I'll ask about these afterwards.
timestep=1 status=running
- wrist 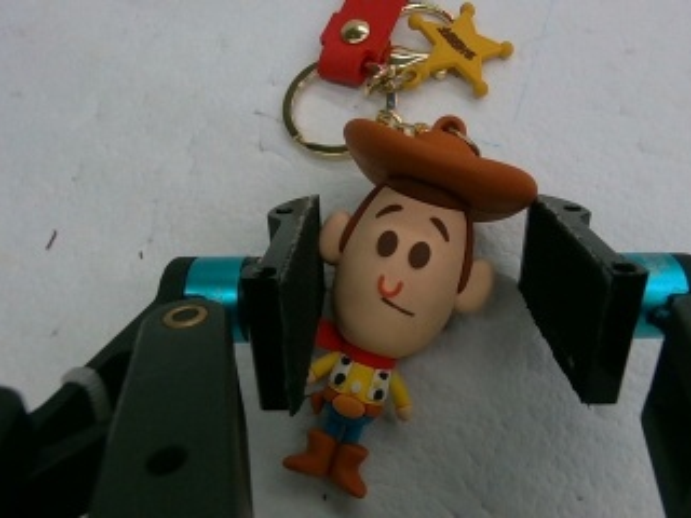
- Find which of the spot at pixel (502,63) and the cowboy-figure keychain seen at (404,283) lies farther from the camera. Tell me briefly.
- It would be the spot at pixel (502,63).
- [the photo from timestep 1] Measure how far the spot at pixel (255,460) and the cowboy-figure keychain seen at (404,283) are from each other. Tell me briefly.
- I get 0.05 metres.
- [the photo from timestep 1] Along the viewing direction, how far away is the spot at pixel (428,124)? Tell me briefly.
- About 0.12 metres.
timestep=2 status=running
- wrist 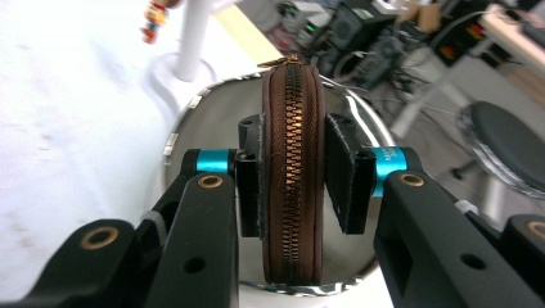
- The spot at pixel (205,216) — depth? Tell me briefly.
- The depth is 0.06 metres.
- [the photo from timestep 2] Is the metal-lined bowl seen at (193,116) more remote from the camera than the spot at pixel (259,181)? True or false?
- True
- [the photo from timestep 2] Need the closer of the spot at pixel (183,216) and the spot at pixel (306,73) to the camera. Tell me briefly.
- The spot at pixel (183,216), I think.
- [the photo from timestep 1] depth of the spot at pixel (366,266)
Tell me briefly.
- The camera is 0.08 metres from the spot at pixel (366,266).
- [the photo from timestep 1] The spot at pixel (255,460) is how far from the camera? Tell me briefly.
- Its depth is about 0.10 metres.
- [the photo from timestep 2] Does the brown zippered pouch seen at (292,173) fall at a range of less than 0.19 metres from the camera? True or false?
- True
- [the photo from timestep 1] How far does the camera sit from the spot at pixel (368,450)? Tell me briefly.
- Depth: 0.10 metres.
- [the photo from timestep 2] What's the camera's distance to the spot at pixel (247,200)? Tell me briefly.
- Approximately 0.09 metres.
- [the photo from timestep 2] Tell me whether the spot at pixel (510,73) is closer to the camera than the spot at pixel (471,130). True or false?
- False
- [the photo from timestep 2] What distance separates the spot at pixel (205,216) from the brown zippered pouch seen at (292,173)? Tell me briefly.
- 0.04 metres
